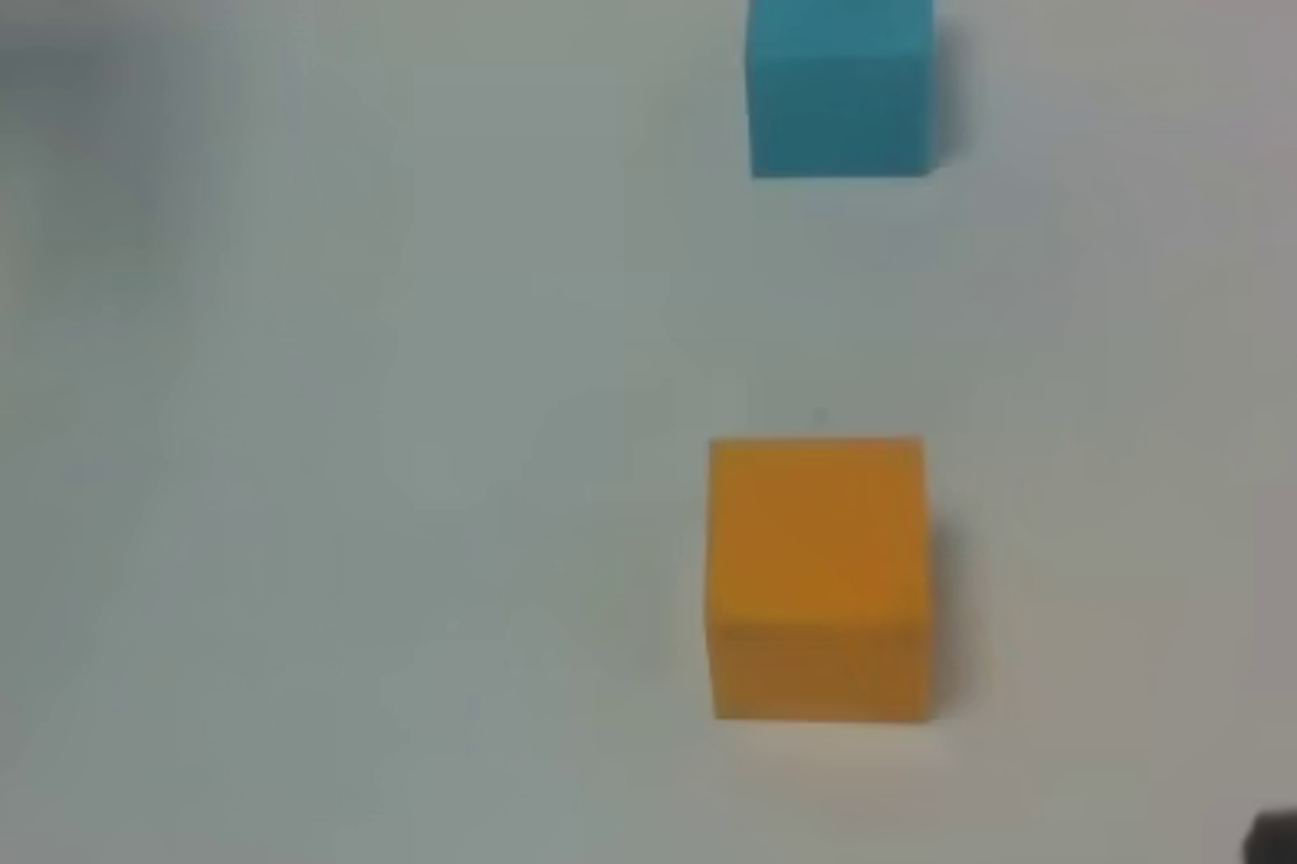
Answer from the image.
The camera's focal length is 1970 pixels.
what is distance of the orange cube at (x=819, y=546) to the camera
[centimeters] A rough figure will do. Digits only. 36
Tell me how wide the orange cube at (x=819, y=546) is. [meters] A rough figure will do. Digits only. 0.04
